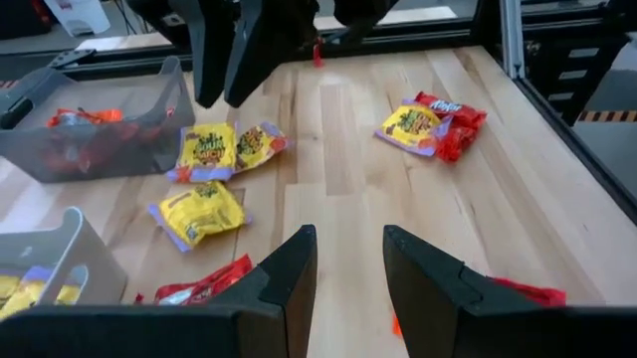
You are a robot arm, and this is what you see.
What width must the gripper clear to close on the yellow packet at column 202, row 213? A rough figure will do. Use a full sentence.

Width-wise, the yellow packet at column 202, row 213 comes in at 7 centimeters.

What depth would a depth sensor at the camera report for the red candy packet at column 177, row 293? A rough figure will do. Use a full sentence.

Measured from the camera, the red candy packet at column 177, row 293 is 25 centimeters away.

